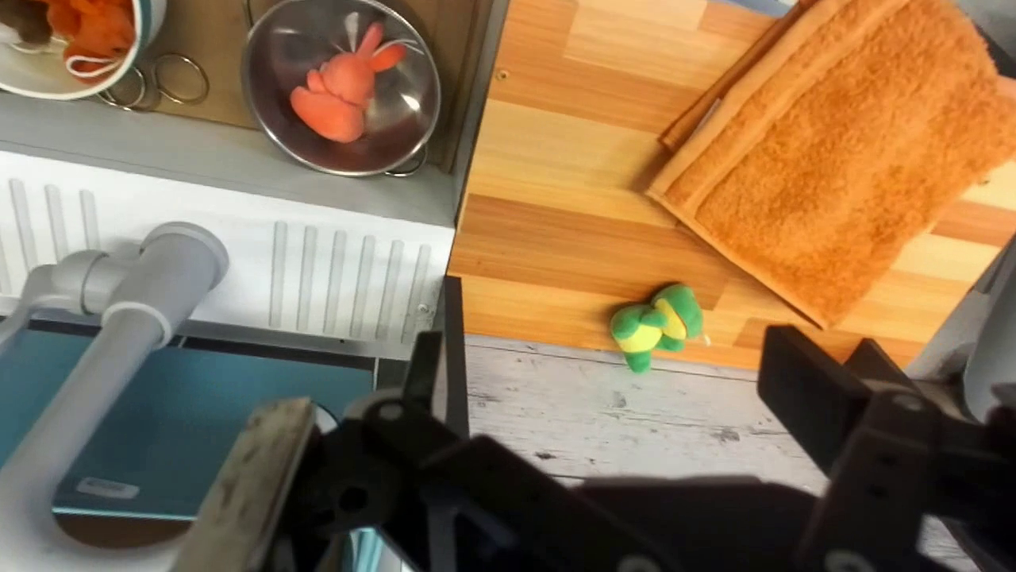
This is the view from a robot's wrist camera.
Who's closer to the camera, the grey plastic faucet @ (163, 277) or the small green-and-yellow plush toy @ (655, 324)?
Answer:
It's the grey plastic faucet.
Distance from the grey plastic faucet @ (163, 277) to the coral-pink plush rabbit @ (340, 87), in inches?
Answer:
I'd say 6.3 inches.
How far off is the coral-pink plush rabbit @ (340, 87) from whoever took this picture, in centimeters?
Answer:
The coral-pink plush rabbit @ (340, 87) sits about 38.2 centimeters away.
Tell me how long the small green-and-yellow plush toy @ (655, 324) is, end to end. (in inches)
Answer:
close to 2.4 inches
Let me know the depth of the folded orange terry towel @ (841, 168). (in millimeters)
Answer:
It's 350 millimeters away.
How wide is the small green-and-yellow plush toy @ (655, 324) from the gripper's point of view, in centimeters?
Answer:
Close to 4.2 centimeters.
